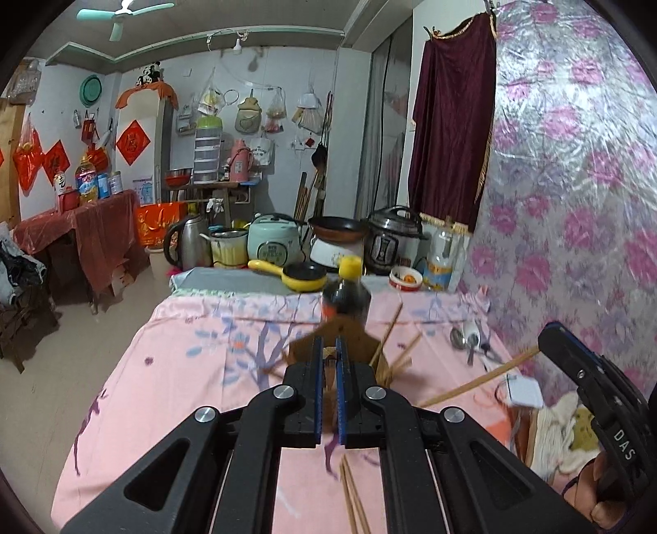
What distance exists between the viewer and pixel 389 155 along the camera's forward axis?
2189 mm

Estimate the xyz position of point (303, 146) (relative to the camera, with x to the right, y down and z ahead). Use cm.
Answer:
(-25.5, -128.3, 219.9)

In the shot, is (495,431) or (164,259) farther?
(164,259)

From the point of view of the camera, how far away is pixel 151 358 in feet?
1.453

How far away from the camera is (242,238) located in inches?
37.65

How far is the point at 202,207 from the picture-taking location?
6.200 feet

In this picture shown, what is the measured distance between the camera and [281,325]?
0.625 m

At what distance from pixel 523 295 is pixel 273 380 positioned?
68.2 centimetres

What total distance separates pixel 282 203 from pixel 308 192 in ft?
0.953

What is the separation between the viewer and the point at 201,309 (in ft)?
2.065

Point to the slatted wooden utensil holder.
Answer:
[353, 337]

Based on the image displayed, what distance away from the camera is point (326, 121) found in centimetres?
206.8

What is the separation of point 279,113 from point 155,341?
7.553 feet

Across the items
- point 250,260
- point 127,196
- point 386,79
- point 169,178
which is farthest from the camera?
point 386,79

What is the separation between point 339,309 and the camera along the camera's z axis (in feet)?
1.189

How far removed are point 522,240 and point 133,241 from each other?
2.396 meters

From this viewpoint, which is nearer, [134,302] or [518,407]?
[518,407]

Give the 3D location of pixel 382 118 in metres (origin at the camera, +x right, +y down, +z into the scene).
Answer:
(0.494, -1.526, 2.010)
